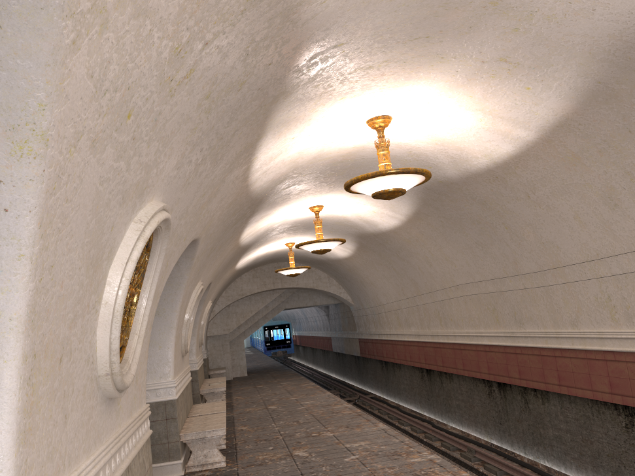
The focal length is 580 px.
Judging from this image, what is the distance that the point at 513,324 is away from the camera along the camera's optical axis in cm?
989

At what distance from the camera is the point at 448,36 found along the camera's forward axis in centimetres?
491

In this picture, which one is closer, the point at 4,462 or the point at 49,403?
the point at 4,462

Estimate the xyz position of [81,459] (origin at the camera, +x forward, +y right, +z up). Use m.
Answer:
(2.78, -1.14, -1.07)

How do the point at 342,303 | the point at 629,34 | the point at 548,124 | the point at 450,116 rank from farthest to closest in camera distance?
the point at 342,303 > the point at 450,116 > the point at 548,124 > the point at 629,34

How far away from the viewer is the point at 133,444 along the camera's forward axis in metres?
4.17

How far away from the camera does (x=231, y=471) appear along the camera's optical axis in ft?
24.3

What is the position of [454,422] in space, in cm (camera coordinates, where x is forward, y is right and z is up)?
(1324, 314, -421)

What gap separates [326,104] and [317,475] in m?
4.22

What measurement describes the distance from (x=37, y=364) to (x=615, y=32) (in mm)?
4668

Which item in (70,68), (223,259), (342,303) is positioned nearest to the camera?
(70,68)

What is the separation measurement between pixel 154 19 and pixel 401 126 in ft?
17.2

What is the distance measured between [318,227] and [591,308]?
5.27m

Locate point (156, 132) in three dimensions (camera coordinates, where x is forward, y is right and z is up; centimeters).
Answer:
(289, -80, 53)

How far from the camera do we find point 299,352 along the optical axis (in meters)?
41.0

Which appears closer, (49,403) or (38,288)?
(38,288)

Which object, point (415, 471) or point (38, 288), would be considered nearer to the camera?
point (38, 288)

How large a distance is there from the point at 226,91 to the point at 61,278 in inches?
71.0

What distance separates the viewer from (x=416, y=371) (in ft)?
51.2

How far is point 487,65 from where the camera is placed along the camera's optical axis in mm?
5443

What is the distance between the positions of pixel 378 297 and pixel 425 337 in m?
3.37

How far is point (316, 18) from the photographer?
3734 millimetres

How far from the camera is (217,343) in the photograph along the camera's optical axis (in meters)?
21.6
